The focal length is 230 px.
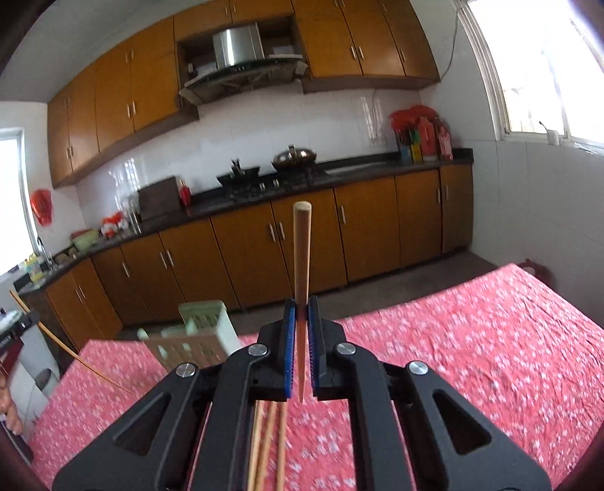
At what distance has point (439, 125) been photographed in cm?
142.7

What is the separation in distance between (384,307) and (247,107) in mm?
1816

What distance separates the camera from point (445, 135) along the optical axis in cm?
138.5

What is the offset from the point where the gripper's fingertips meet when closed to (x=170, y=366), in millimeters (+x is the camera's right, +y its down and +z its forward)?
(-198, 145, 148)

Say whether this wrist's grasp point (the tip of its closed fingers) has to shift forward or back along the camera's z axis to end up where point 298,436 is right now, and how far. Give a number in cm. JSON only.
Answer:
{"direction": "forward", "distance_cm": 9.7}

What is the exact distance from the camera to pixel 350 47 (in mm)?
1217

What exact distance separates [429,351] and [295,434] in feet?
0.790

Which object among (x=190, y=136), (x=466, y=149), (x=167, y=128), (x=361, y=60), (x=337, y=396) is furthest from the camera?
(x=190, y=136)

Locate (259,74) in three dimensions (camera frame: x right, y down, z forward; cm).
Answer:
(-29.4, -119.2, 128.9)

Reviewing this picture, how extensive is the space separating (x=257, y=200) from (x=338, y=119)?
41.97 inches

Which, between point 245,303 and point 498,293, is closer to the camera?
point 498,293

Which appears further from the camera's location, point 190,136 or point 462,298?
point 190,136

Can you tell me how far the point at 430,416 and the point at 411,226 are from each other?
164.9cm

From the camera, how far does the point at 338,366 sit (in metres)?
0.068

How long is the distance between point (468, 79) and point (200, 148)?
2220 mm

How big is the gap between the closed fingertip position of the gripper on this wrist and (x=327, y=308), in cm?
141.2

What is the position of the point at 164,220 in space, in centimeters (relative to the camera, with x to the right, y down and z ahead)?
(-99.1, -18.2, 147.1)

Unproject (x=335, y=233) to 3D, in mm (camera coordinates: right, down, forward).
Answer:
(215, -76, 1461)

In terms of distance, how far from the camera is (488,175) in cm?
125.5

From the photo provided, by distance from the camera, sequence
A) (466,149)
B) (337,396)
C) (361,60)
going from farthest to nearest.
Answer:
(466,149)
(361,60)
(337,396)

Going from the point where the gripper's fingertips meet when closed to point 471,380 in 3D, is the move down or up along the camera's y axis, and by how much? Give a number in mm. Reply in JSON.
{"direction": "down", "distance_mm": 159}

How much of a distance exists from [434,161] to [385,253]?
797 millimetres

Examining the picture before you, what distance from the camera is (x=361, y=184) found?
137.1cm

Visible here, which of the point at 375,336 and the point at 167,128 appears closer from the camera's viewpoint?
the point at 375,336

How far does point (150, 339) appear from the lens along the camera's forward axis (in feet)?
0.817

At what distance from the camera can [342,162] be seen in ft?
6.087

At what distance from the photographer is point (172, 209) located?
69.28 inches
